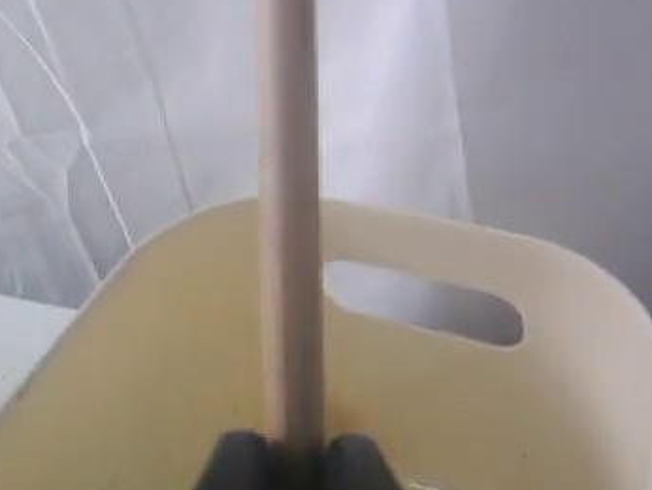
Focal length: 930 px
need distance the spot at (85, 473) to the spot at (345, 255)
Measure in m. 0.120 m
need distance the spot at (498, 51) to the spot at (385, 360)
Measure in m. 0.131 m
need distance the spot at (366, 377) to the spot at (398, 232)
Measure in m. 0.080 m
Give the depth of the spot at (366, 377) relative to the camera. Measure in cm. 38.0 cm
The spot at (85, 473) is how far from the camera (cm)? 31.9 cm
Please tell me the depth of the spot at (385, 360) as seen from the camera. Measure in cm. 36.9 cm
